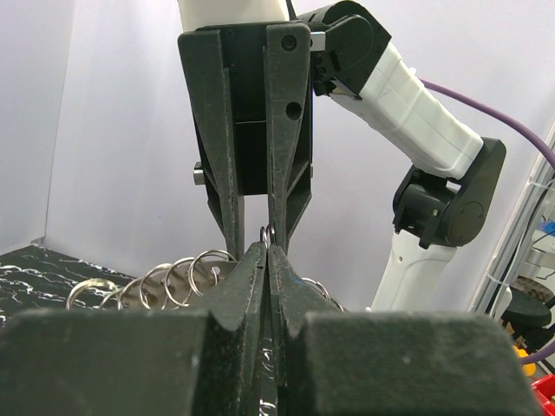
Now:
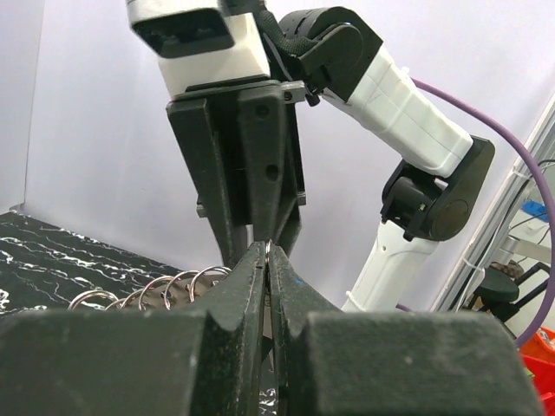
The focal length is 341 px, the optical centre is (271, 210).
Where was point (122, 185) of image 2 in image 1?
[139, 215]
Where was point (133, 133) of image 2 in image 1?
[150, 164]
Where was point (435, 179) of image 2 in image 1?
[447, 183]
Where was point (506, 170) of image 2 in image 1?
[523, 181]
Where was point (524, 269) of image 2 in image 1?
[553, 292]
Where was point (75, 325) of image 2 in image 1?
on the gripper
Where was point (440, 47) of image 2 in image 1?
[443, 65]
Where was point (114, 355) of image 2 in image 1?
on the gripper
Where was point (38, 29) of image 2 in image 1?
[63, 72]
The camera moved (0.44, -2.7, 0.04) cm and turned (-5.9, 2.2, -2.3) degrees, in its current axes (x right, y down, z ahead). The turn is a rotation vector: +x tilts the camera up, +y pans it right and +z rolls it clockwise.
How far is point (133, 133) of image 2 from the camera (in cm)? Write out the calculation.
Match in image 1: (150, 164)
Lens distortion: small
With the camera's turn undone = (150, 164) rotated by (5.9, -2.2, 2.3) degrees = (135, 121)
Disparity in y = 121 − 133 = -12 px
Pixels from centre = 121 − 210 = -89 px
Depth = (focal length × move down − pixels from centre × move ahead) ÷ disparity = (341 × (-2.7) − (-89) × 0.04) ÷ (-12) = (-920.7 − (-3.56)) ÷ (-12) = -917.14 ÷ (-12) = 76.4 cm
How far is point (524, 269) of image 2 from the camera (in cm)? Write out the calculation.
Match in image 1: (553, 292)
Lens distortion: small
With the camera's turn undone = (553, 292) rotated by (5.9, -2.2, 2.3) degrees = (524, 264)
Disparity in y = 264 − 269 = -5 px, too small to triangulate
Estimated depth ≈ 179.2 cm
